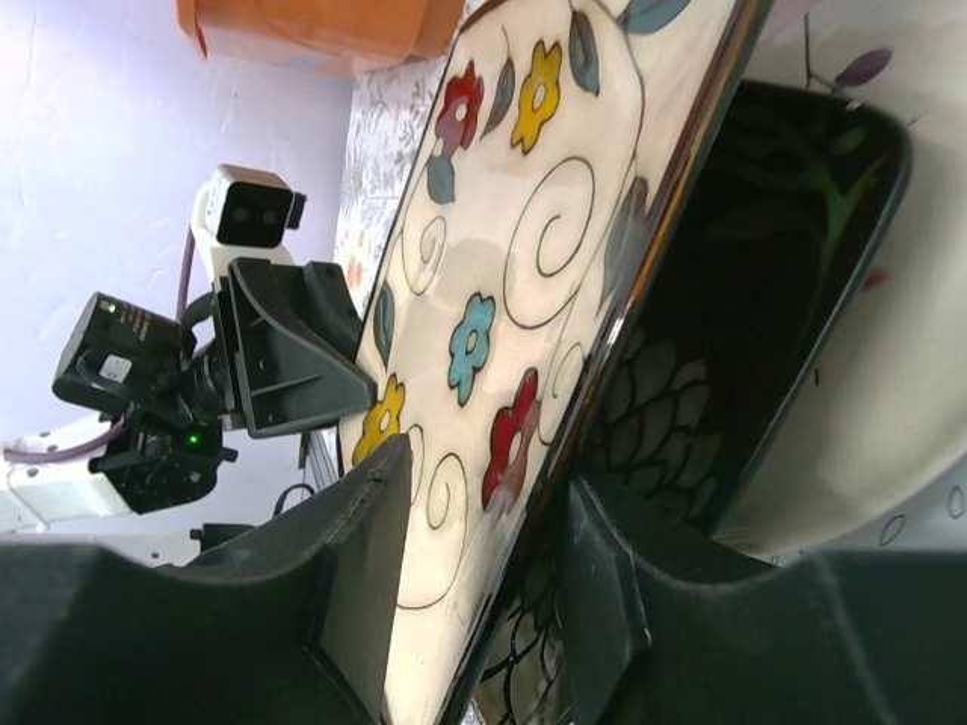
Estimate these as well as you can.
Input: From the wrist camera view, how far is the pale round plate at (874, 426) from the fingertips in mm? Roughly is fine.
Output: 92 mm
